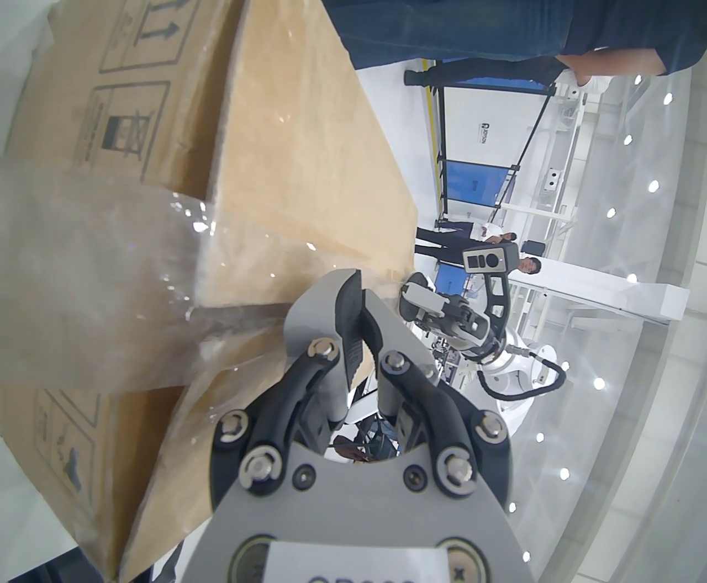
far object pixel (409, 454) vs pixel (263, 139):
Pixel (263, 139).
camera-to-pixel (324, 382) distance:
0.085 m.
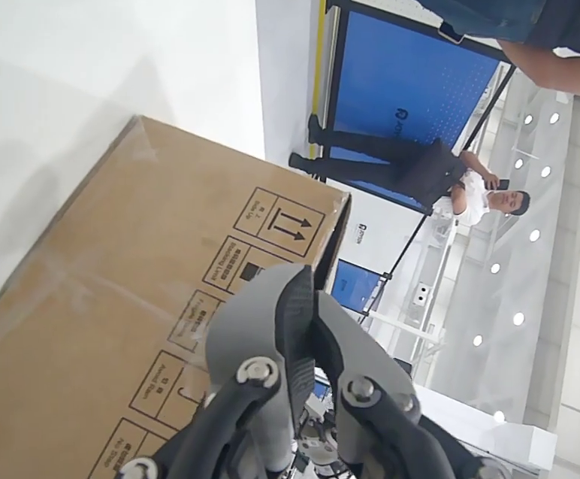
far object pixel (138, 321) vs pixel (303, 86):
Pixel (303, 86).
camera-to-pixel (535, 19) distance:
0.839 m.
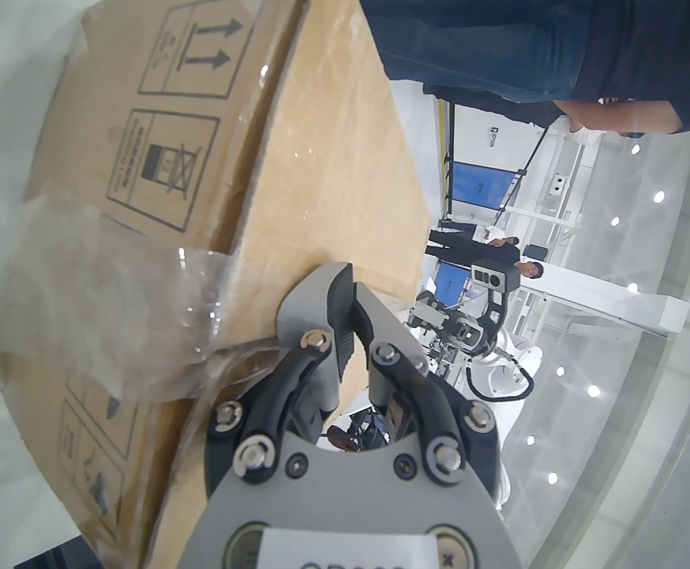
far object pixel (360, 529) vs pixel (324, 262):
Pixel (324, 262).
camera-to-pixel (309, 138) distance:
0.082 m.
